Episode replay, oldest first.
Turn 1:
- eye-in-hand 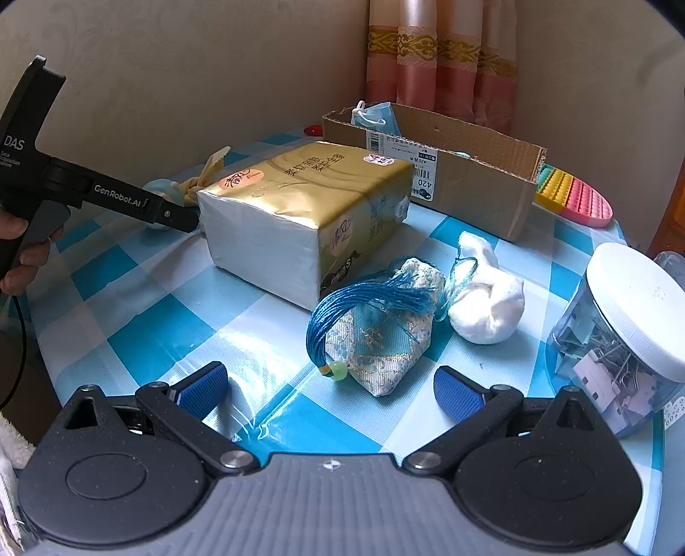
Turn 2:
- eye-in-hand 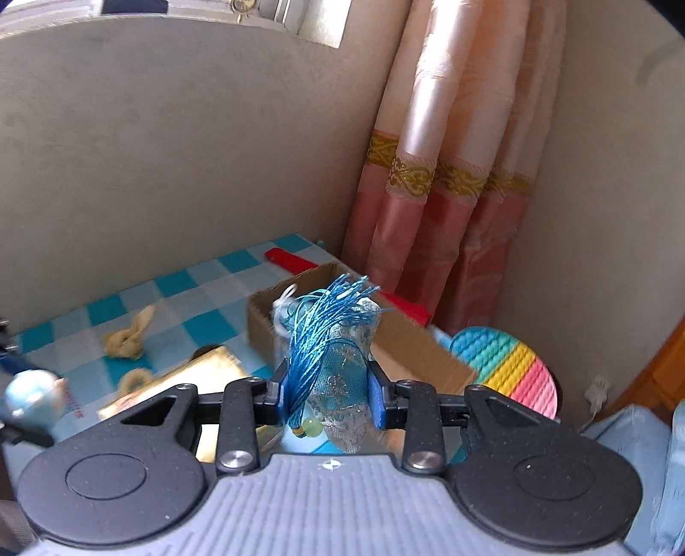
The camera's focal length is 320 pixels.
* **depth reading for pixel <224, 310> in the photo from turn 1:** 18.9 centimetres
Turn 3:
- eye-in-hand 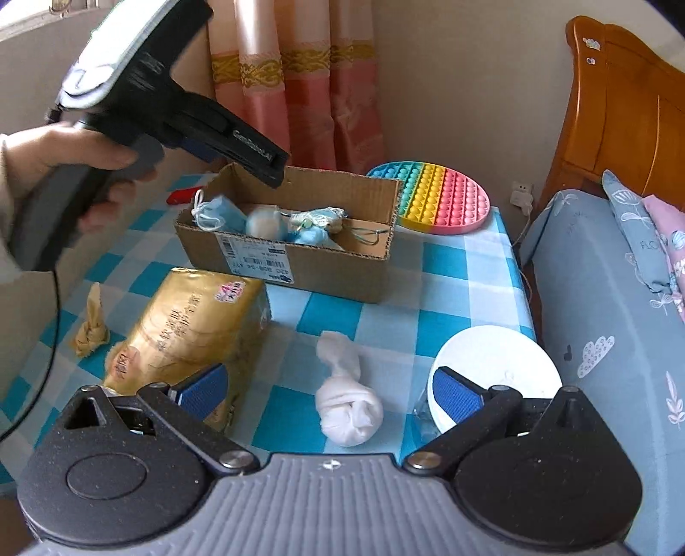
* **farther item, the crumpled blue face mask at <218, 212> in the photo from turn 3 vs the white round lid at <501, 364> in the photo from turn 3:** the crumpled blue face mask
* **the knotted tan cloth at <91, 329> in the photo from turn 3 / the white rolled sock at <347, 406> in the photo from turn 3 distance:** 27.5 centimetres
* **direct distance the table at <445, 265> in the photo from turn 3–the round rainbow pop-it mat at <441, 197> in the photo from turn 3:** 14.2 centimetres
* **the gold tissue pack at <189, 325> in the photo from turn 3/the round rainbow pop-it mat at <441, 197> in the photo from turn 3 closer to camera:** the gold tissue pack
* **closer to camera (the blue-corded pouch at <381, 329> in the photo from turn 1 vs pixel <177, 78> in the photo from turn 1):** the blue-corded pouch at <381, 329> in the photo from turn 1
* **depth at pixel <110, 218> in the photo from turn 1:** 28.8 centimetres
